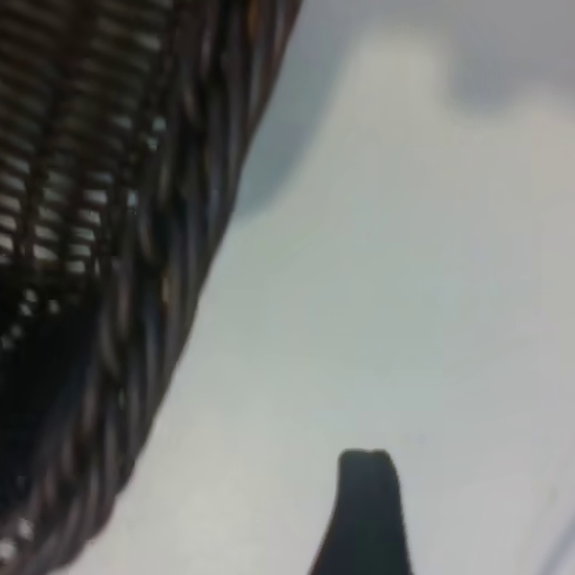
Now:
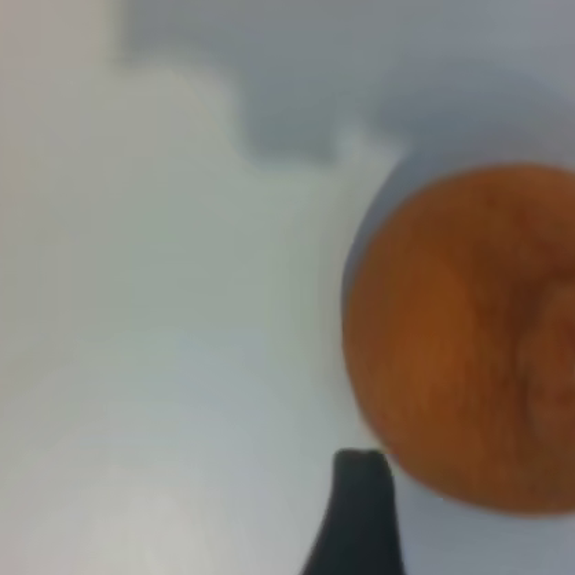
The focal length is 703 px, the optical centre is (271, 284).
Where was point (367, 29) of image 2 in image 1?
out of view
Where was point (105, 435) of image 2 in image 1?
[478, 280]
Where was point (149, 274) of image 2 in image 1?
[559, 173]
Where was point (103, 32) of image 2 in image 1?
out of view
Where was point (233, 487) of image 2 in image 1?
[552, 356]
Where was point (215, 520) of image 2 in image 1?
[529, 376]
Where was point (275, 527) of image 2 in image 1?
[573, 398]
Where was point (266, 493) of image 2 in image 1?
out of view
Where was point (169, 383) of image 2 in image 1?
[539, 259]
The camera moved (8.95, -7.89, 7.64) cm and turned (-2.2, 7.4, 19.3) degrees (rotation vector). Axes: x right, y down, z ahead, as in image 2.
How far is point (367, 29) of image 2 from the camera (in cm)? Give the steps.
Same point in image 1: out of view, so can't triangulate
Depth by eye ≈ 20.0 cm
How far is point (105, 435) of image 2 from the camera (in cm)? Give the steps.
Same point in image 1: (478, 280)
Lens distortion: small
Corrected for the turn = (478, 280) rotated by (2.2, -7.4, -19.3) degrees = (368, 202)
Shift in x = 368 − 105 = 263 px
Pixels from centre = 368 − 271 = 97 px
Depth = (focal length × move right − pixels from centre × move ahead) ÷ shift = (703 × 8.95 − 97 × 7.64) ÷ 263 = (6291.85 − 741.08) ÷ 263 = 5550.77 ÷ 263 = 21.1 cm
